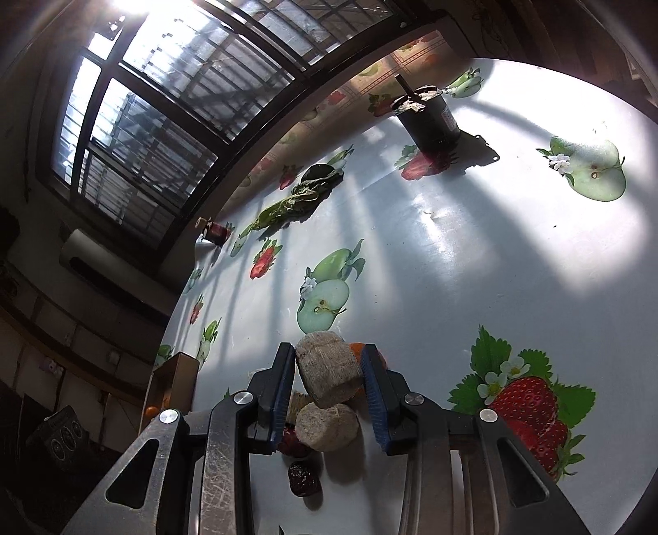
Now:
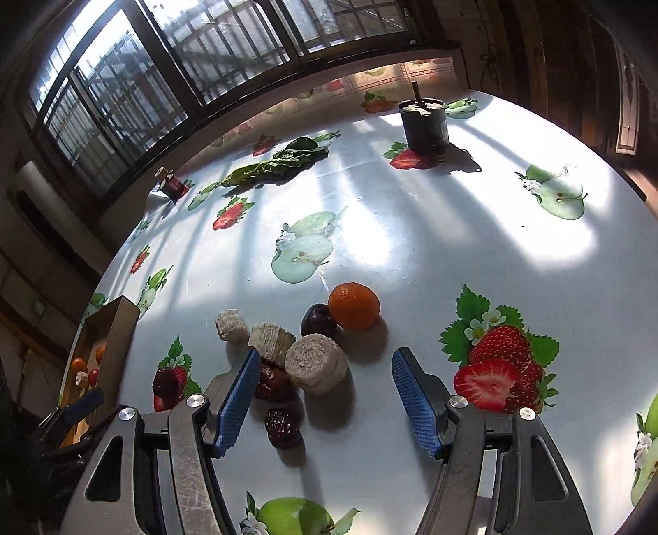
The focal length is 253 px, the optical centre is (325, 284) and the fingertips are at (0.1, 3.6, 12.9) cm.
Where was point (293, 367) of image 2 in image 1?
[300, 432]
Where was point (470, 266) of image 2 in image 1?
[490, 300]
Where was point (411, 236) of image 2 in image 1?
[425, 268]
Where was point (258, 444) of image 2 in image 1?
[282, 490]
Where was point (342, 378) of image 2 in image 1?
[352, 438]
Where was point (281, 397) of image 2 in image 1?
[300, 453]
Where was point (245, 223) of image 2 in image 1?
[275, 270]
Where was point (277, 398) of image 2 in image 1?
[296, 454]
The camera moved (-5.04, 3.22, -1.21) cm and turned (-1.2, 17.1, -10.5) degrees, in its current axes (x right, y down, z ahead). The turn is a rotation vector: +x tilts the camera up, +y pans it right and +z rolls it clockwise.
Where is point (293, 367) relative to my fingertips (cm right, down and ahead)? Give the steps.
Same point in image 1: (300, 432)
Lens distortion: large, but it has little effect on this depth
Corrected for the turn = (300, 432) rotated by (1.2, -17.1, 10.5) degrees = (191, 424)
Shift in x = 191 − 293 = -102 px
Pixels from centre = 191 − 325 = -134 px
Depth = (focal length × move right − pixels from centre × move ahead) ÷ shift = (253 × (-5.04) − (-134) × (-1.21)) ÷ (-102) = (-1275.12 − 162.14) ÷ (-102) = -1437.26 ÷ (-102) = 14.1 cm
Right of the camera ≈ -1.9 cm
Down from the camera ≈ 4.9 cm
From the fingertips = (right, down, depth) − fingertips = (-1.9, 4.9, 14.1) − (0.1, 3.6, 12.9) = (-2.0, 1.3, 1.2) cm
Between the fingers? maybe
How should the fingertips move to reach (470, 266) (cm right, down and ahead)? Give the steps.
Same point in image 1: (490, 300)
Lens distortion: large, but it has little effect on this depth
Corrected for the turn = (490, 300) rotated by (1.2, -17.1, 10.5) degrees = (393, 313)
Shift in x = 393 − 470 = -77 px
Pixels from centre = 393 − 325 = 68 px
Depth = (focal length × move right − pixels from centre × move ahead) ÷ shift = (253 × (-5.04) − 68 × (-1.21)) ÷ (-77) = (-1275.12 − (-82.28)) ÷ (-77) = -1192.84 ÷ (-77) = 15.5 cm
Right of the camera ≈ 10.1 cm
Down from the camera ≈ -1.2 cm
From the fingertips = (right, down, depth) − fingertips = (10.1, -1.2, 15.5) − (0.1, 3.6, 12.9) = (10.0, -4.8, 2.6) cm
Between the fingers? no
